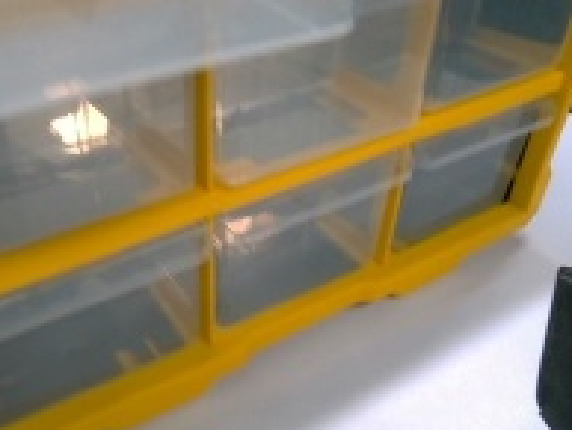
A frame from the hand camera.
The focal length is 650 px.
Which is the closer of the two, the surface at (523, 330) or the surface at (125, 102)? The surface at (125, 102)
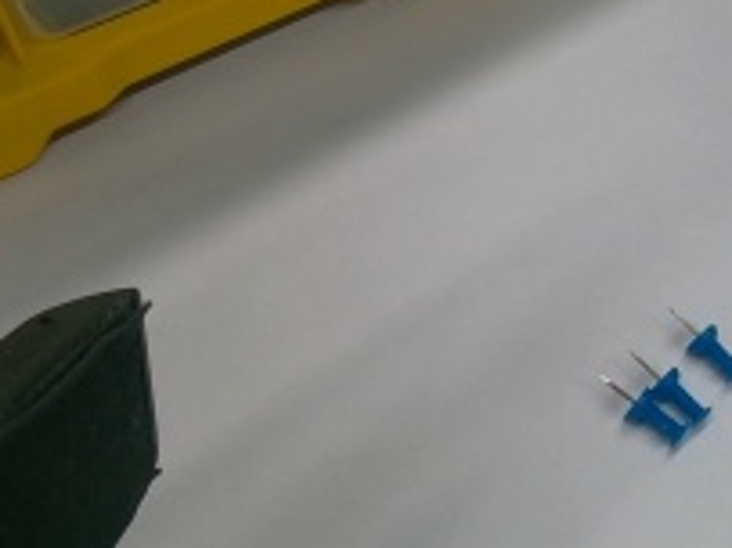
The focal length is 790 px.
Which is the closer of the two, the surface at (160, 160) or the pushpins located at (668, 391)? The pushpins located at (668, 391)
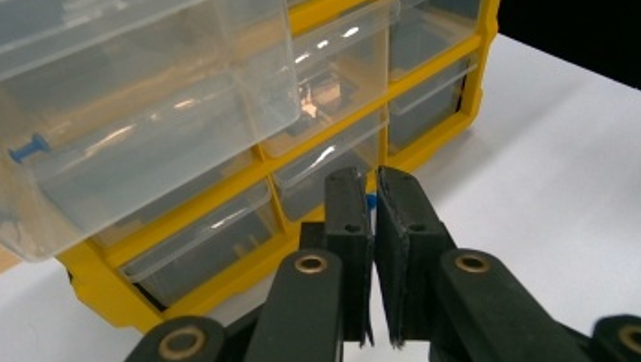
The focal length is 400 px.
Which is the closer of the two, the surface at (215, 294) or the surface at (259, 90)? The surface at (259, 90)
